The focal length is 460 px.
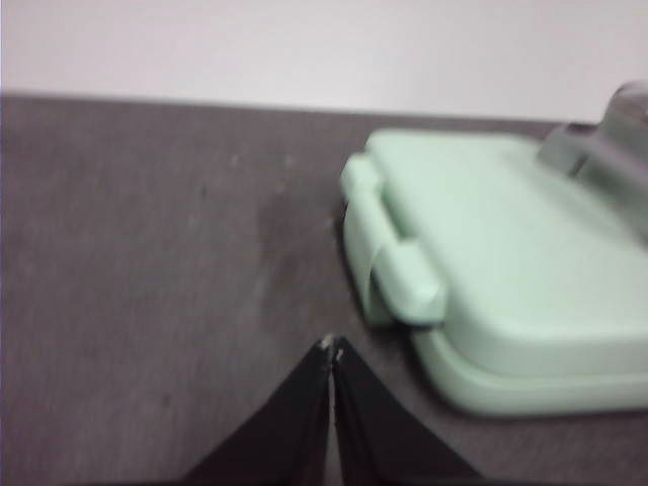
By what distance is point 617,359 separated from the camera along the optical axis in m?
0.223

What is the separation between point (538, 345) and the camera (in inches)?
8.29

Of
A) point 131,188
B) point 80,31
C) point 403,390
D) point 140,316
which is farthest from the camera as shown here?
point 80,31

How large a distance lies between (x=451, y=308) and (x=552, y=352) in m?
0.049

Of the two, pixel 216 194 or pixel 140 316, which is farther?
pixel 216 194

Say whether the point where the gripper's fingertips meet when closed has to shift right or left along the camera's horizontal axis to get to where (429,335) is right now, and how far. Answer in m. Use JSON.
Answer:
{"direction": "right", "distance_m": 0.051}

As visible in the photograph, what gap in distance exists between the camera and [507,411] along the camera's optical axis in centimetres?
24.1

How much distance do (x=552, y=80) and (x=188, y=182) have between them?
1.992ft

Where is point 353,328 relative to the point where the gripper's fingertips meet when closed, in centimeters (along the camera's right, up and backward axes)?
(1.4, -2.9, -19.4)

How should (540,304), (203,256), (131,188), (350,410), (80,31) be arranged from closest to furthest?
1. (350,410)
2. (540,304)
3. (203,256)
4. (131,188)
5. (80,31)

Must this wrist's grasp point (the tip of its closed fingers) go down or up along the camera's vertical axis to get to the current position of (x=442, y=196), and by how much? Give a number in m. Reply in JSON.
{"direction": "up", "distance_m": 0.061}

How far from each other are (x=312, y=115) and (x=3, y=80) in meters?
0.415

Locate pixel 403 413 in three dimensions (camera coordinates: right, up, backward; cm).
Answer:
(1.3, -3.1, -8.3)

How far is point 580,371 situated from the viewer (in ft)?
0.734

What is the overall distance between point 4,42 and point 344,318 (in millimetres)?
591

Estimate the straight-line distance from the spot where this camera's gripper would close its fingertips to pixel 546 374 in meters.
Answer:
0.145

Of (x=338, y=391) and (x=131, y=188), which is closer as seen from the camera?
(x=338, y=391)

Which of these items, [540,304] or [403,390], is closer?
[540,304]

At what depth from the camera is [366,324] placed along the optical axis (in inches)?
12.70

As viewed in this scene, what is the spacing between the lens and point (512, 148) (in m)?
0.397

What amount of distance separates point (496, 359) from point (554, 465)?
3.25 inches

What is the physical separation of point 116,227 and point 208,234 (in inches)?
2.92

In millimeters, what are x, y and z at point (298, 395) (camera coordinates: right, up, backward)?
(-7, -30, -90)

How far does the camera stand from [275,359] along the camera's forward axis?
0.288 metres

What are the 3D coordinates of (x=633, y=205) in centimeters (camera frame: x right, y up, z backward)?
(18.8, 2.4, -28.8)

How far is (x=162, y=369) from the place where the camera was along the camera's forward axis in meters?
0.273

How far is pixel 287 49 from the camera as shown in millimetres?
653
